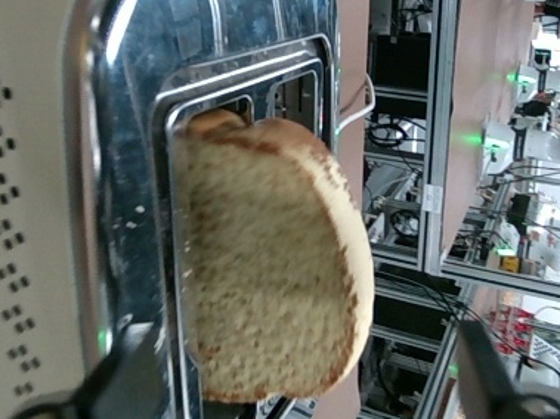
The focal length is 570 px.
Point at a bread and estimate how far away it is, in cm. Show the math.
Position in the image: (272, 270)
Edges: (267, 119), (285, 396)
Apparent size = sqrt((285 - 267)^2 + (396 - 119)^2) = 278 px
True size ≈ 9.7 cm
Distance = focal length * true size / apparent size = 570 * 9.7 / 278 = 19.9 cm
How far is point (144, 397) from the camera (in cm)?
13.7
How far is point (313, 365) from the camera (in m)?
0.193
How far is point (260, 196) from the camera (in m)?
0.177
